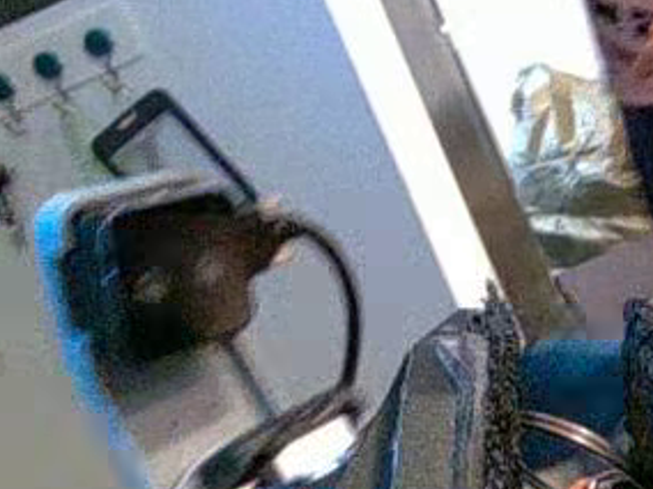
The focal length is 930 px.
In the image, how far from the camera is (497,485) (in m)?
0.077

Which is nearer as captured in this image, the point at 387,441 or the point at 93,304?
the point at 387,441

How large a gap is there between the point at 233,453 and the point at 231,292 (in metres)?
0.047

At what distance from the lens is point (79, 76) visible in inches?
27.91

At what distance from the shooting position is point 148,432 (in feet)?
0.792

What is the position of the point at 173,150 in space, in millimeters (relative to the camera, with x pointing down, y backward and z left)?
(-70, -710, 110)

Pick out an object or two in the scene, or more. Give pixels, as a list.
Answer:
- key ring [575, 448]

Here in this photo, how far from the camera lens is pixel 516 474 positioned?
0.082 metres

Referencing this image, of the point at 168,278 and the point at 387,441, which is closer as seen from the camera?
the point at 387,441

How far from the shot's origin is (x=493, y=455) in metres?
0.079

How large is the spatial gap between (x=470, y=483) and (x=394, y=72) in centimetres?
71.2

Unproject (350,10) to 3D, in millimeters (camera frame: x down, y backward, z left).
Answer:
(-175, -693, -19)

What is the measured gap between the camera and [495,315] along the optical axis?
9.8 cm

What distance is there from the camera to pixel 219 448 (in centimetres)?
23.4

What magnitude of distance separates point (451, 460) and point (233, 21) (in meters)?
0.619

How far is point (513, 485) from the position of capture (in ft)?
0.262

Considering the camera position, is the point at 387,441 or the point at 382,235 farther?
the point at 382,235

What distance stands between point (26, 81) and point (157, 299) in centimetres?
52.9
